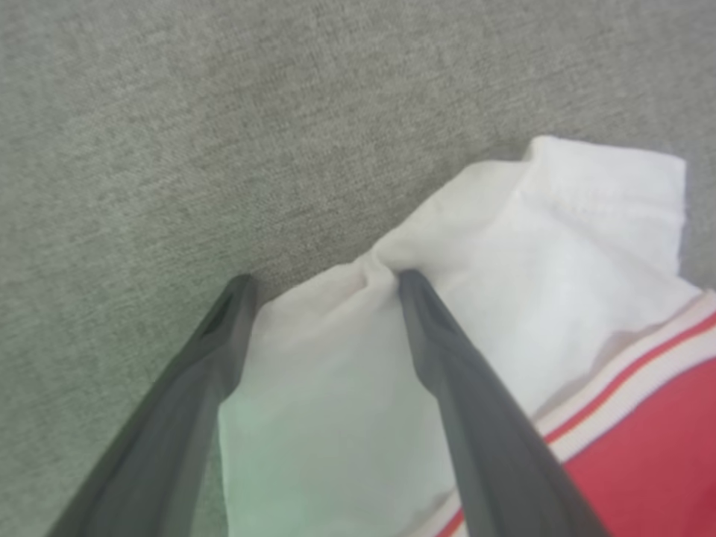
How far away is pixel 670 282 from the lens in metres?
0.116

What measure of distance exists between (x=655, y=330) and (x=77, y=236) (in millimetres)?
172

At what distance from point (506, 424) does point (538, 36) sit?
0.338 feet

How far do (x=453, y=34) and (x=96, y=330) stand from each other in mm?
128

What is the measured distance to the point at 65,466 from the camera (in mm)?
103

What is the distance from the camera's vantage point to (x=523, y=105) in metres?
0.104

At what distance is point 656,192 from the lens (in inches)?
4.40

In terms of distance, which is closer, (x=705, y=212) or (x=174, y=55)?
(x=174, y=55)

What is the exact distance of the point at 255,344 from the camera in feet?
0.329

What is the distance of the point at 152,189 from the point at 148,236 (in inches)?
0.50

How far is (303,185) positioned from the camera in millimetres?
99

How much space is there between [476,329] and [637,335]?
53 mm

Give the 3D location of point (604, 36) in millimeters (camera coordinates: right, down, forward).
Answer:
(72, -68, 104)

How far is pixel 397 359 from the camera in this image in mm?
104

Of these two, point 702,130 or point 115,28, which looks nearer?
point 115,28

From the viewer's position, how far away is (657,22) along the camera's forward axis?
0.346 ft

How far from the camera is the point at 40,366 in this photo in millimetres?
98

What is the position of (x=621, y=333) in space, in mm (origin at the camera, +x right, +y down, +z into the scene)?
(81, 20, 115)

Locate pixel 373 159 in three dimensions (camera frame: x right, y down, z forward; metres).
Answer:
(0.004, -0.030, 0.100)

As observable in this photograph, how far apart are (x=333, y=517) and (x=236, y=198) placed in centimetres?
9.6
